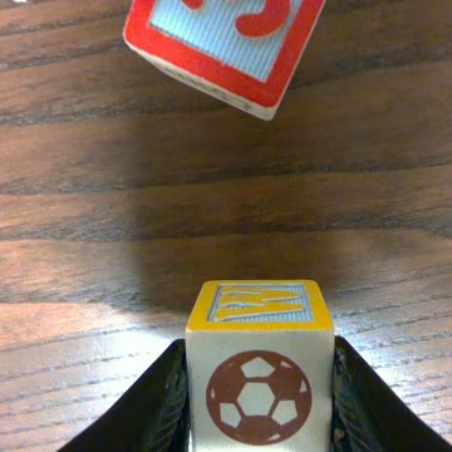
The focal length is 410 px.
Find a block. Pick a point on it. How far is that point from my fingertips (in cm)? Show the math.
Where the fingertips would meet: pixel (251, 373), depth ≈ 9.5 cm
Block: pixel (260, 330), depth ≈ 7.9 cm
Ahead = object depth − fingertip depth = 7.9 − 9.5 = -1.6 cm
Right of the fingertips ≈ 0.2 cm
Down from the fingertips ≈ -1.4 cm
Distance = √(ahead² + right² + down²) = √((-1.6)² + 0.2² + (-1.4)²) = 2.1 cm
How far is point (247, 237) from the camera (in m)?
0.108
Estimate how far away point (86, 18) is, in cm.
9.8
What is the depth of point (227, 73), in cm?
7.0
